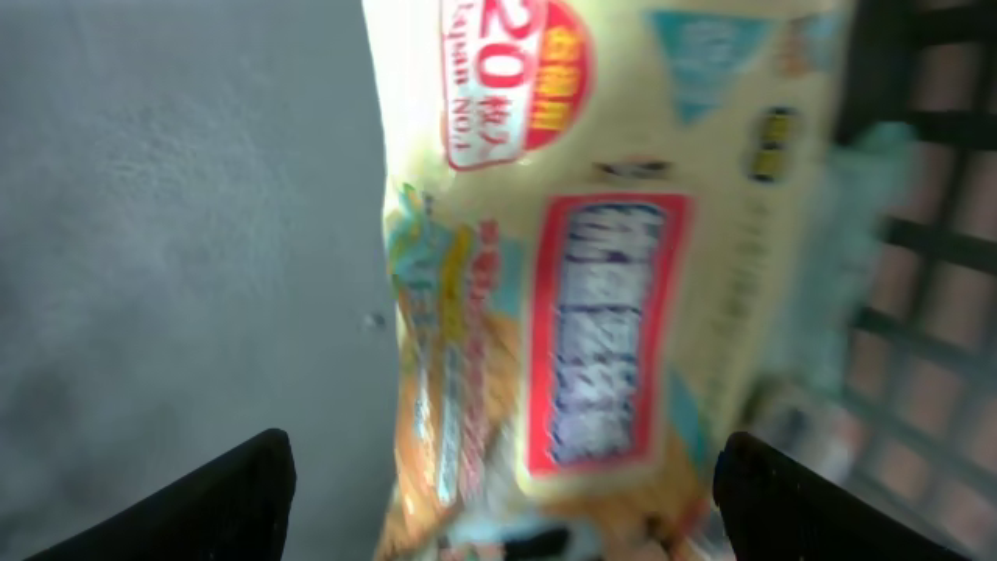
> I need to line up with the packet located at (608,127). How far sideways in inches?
1.0 inches right
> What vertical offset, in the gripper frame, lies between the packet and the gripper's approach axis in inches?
2.1 inches up
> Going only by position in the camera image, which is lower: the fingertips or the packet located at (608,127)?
the fingertips
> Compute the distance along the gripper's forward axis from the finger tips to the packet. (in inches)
1.9 inches
